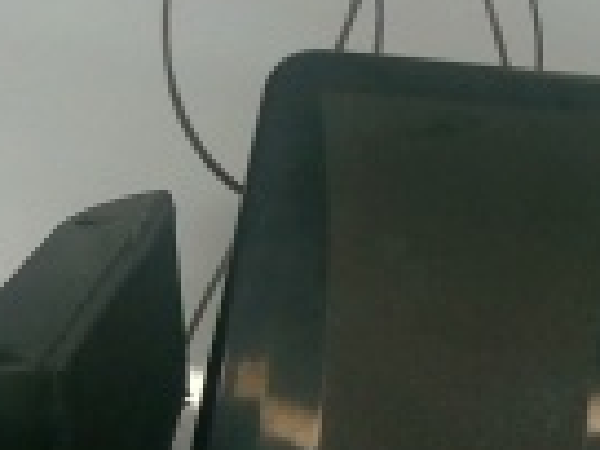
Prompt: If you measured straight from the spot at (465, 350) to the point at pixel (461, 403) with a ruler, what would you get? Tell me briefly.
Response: Roughly 0.005m in a straight line.

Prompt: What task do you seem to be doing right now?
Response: No clear task can be made out from this photo alone.

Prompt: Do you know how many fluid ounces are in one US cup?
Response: 8 fluid ounces

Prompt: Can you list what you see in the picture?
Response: Dark glossy panel, black block-like object, thin cables, pale background

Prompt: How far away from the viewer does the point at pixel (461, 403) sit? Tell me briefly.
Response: It's about 0.080m away.

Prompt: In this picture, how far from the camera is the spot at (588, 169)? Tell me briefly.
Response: I'd estimate 0.088m.

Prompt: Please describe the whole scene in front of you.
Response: A large dark, glossy panel with a rounded corner fills much of the right side, with some tan reflections or patches near its bottom. A black, angular object sits at the lower left, and several thin dark cables or wires run across the plain grey background. The picture is dim and blurry.

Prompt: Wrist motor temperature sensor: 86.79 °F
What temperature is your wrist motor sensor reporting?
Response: 86.79 °F

